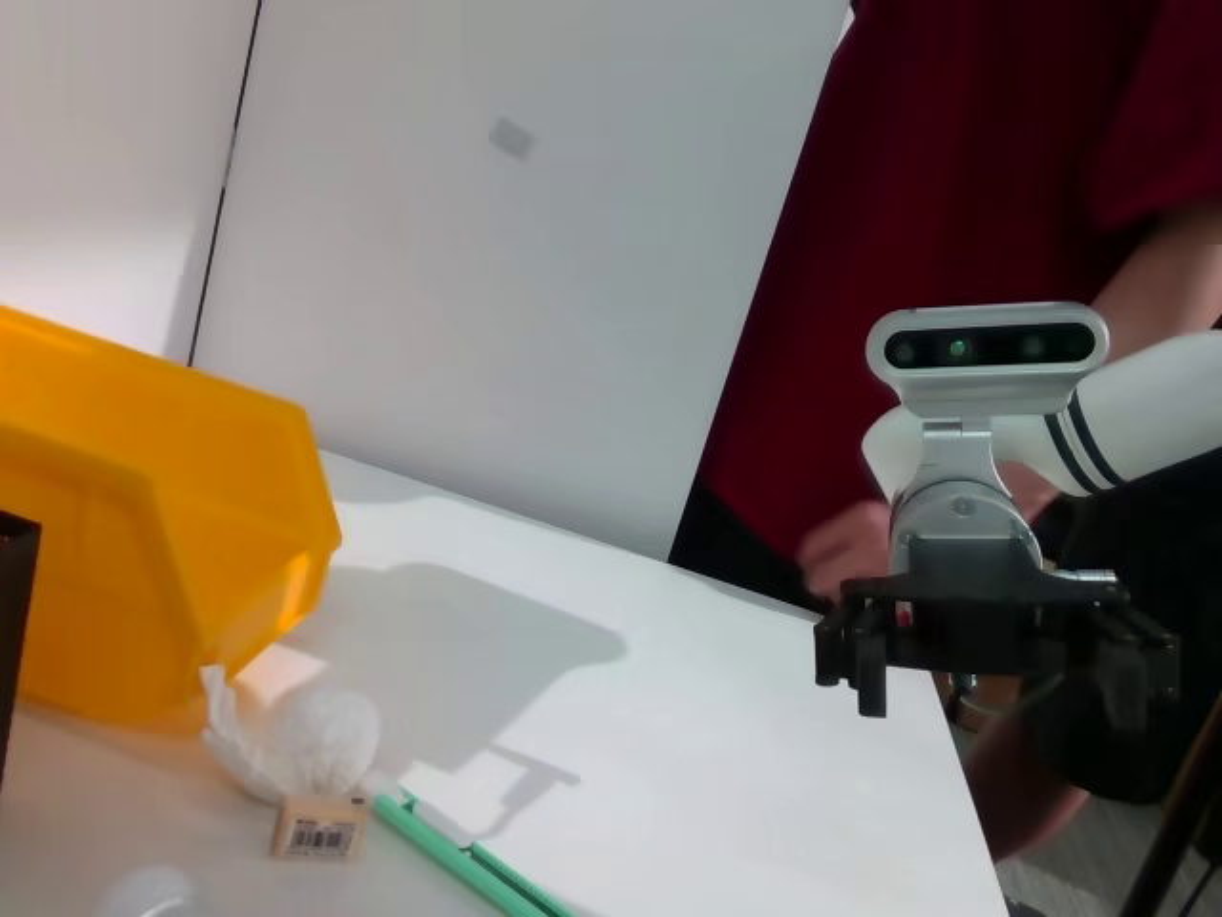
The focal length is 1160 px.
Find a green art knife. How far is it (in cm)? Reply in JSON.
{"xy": [461, 862], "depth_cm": 46.0}
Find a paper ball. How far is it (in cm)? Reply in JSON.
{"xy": [296, 742], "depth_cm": 48.1}
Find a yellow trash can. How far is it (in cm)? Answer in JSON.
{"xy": [155, 554], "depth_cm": 45.5}
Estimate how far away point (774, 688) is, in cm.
72.4
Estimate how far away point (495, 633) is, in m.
0.684
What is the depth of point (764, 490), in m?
0.910
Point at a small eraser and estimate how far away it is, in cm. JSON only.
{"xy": [319, 828], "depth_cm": 44.3}
